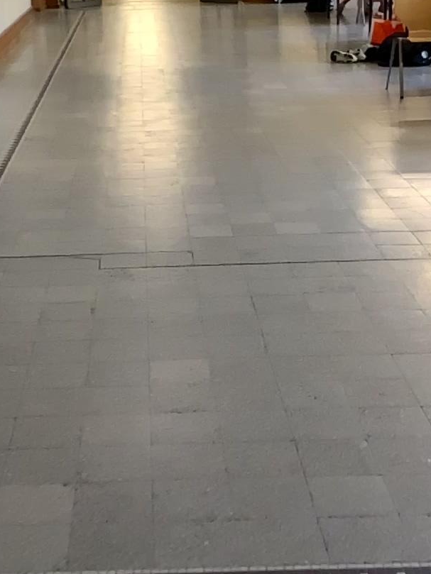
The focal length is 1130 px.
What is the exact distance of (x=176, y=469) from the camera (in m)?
3.09

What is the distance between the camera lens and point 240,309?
167 inches

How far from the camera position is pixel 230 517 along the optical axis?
113 inches

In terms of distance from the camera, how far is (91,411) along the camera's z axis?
11.3 feet

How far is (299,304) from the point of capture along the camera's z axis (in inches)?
168
